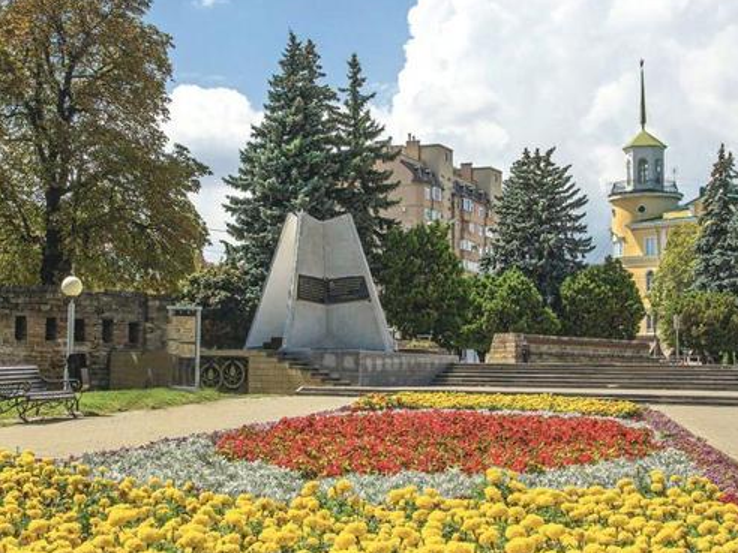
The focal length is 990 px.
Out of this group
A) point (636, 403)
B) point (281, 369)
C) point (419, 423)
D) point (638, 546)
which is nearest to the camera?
point (638, 546)

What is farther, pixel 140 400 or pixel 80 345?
pixel 80 345

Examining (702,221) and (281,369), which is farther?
(702,221)

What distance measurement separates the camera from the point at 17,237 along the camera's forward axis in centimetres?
3089

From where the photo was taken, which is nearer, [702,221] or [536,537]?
[536,537]

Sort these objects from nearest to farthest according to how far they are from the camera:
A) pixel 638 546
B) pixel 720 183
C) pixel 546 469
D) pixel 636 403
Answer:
pixel 638 546, pixel 546 469, pixel 636 403, pixel 720 183

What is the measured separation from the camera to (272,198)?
125 feet

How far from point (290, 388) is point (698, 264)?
120ft

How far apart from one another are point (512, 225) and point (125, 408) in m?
36.9

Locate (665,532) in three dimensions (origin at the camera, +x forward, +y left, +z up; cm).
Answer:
(482, -141, -122)

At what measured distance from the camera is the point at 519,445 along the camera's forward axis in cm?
1125

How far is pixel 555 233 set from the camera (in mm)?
52286

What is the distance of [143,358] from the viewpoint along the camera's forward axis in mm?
28006

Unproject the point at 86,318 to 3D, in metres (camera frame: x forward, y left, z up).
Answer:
(27.38, 7.97, -1.19)

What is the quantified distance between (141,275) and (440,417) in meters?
19.3

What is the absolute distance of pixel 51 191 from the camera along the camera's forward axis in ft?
99.3

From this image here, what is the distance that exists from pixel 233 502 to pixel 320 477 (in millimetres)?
2786

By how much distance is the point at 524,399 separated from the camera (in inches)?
749

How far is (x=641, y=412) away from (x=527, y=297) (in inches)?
1177

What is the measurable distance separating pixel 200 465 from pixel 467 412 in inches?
288

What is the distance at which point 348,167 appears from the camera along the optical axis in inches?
1537

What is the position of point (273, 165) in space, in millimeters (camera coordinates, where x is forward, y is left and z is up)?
(38272, 3709, 4322)

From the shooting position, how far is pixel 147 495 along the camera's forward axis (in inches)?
258
